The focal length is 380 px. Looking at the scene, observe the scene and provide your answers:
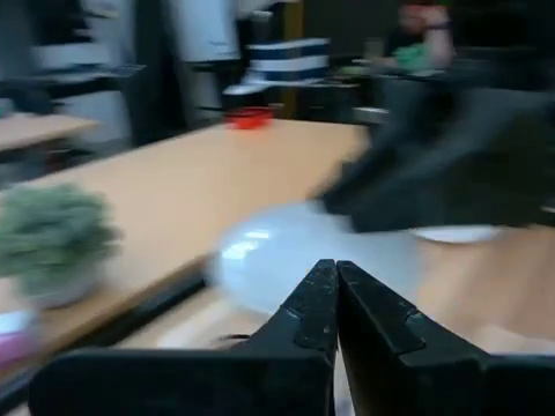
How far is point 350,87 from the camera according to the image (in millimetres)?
2163

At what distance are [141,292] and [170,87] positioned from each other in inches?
142.81

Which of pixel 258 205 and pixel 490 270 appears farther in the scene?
pixel 258 205

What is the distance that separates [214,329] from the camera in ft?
1.246

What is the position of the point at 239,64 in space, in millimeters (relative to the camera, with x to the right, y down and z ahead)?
(-376, -1450, 3792)

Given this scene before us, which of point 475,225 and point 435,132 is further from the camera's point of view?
point 435,132

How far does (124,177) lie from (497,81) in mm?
894

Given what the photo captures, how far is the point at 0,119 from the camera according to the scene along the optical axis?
2571 millimetres

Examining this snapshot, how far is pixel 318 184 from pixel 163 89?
133.26 inches

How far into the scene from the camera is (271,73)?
8.142ft

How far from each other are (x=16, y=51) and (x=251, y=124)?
2.813 metres

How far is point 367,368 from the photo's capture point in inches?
2.77

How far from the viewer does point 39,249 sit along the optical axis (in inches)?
15.39

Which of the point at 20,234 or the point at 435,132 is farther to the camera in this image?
the point at 20,234

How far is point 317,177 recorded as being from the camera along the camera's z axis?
29.98 inches

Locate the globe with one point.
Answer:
[263, 260]

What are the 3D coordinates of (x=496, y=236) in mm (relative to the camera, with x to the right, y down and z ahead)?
(284, 37, 473)

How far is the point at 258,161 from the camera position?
91.5 centimetres
